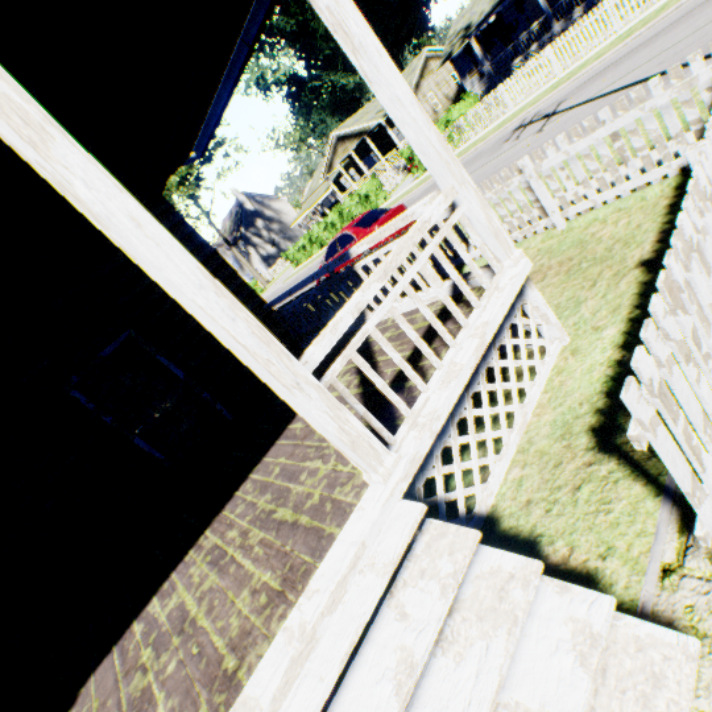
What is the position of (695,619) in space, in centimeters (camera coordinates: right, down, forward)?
(174, 135, 204)

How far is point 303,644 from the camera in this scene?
92.4 inches

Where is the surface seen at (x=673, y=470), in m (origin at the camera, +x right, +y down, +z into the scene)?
(1.50, 0.54, 1.90)

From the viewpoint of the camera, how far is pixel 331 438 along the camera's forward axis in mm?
2860

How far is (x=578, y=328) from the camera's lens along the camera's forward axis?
4.46 metres

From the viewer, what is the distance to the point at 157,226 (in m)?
2.38

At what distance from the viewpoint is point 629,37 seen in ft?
44.6

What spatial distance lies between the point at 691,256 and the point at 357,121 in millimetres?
41443

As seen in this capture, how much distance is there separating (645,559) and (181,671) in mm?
3261

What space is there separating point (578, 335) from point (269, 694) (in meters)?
4.08

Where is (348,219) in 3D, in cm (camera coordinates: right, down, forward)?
(-47, -1023, 3196)

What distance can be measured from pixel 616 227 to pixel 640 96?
1.49 m

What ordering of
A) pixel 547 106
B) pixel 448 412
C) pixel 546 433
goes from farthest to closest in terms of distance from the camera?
pixel 547 106
pixel 546 433
pixel 448 412

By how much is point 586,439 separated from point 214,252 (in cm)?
664

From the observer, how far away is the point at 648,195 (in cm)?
542

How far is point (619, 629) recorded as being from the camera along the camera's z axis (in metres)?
2.09

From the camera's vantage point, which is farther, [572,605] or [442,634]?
[442,634]

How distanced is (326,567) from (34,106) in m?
2.94

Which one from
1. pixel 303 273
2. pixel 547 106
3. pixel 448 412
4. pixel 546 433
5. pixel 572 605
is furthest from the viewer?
pixel 303 273

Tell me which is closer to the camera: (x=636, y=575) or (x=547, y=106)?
(x=636, y=575)

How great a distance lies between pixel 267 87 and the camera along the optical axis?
68.7m

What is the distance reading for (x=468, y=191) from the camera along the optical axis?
12.7 ft

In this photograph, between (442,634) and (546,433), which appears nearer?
(442,634)
